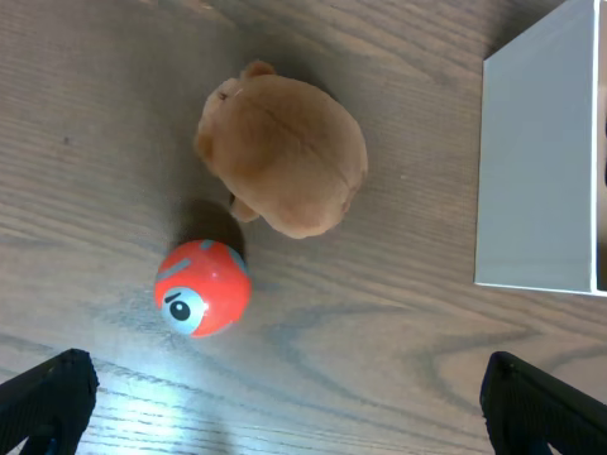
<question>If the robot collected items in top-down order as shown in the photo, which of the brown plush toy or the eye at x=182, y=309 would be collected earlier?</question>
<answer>The brown plush toy.</answer>
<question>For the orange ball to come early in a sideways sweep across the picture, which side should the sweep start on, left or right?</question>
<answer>Left.</answer>
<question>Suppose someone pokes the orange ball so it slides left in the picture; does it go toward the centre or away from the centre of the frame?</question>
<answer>Away from the centre.</answer>
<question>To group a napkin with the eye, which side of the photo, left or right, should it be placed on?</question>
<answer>Left.</answer>
